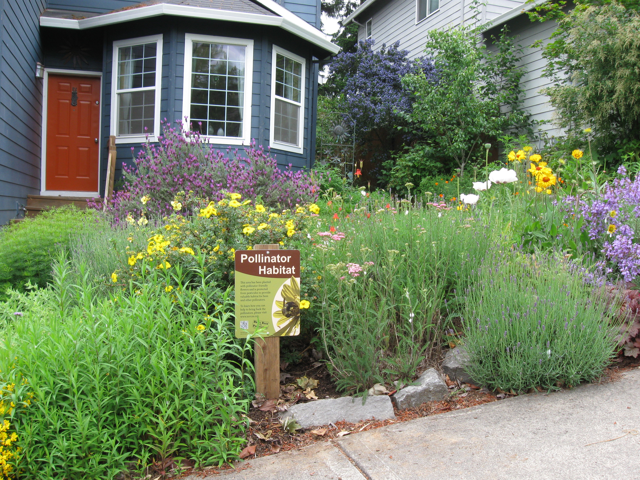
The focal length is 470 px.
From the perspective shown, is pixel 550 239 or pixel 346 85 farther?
pixel 346 85

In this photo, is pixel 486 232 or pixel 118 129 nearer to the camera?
pixel 486 232

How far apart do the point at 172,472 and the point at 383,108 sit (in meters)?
11.5

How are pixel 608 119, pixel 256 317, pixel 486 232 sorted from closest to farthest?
pixel 256 317
pixel 486 232
pixel 608 119

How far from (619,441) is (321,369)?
1773 mm

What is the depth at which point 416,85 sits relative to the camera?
11.4m

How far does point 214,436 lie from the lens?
2.36 metres

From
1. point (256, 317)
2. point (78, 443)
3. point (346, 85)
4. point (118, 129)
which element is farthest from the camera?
point (346, 85)

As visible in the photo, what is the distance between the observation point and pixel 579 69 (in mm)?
8234

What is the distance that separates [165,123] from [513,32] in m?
8.52

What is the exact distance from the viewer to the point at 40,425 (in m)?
2.08

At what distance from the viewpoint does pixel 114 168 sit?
8.15 m

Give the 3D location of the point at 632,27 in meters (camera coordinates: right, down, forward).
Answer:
(4.74, -3.22, 7.08)

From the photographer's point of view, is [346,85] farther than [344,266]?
Yes

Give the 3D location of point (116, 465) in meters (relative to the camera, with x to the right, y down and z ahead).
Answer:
(-0.96, 1.06, 2.20)

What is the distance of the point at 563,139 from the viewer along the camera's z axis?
8.65m

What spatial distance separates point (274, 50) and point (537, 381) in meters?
8.04

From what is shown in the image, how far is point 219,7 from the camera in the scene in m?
8.57

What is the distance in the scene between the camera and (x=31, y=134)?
825 cm

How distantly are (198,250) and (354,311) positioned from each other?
1044mm

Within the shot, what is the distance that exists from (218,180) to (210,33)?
3.74 meters

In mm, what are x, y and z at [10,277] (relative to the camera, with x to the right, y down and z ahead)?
(-2861, 351, 4324)

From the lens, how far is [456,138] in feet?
34.1
